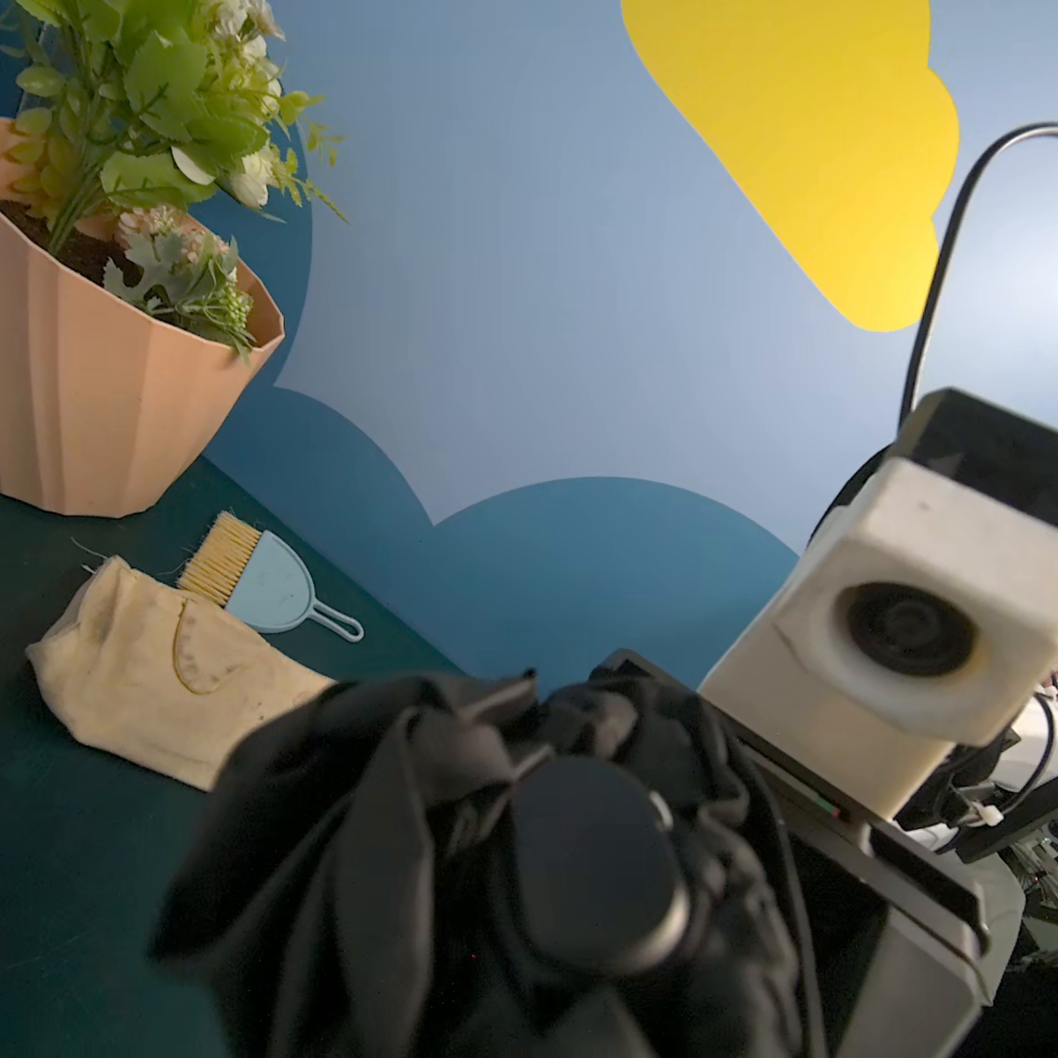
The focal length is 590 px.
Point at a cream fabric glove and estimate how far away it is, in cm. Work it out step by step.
Pixel: (164, 677)
Edge pixels: (120, 756), (217, 607)
Size in pixels = √((217 - 120)² + (756 - 607)²) = 178 px
True size ≈ 12.2 cm
Depth = focal length · true size / size in pixels = 590 · 12.2 / 178 = 40.4 cm
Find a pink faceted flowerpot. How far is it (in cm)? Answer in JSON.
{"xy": [81, 398], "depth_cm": 37.0}
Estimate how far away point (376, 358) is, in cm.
58.7
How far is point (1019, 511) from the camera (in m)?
0.091
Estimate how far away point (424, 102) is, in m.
0.496
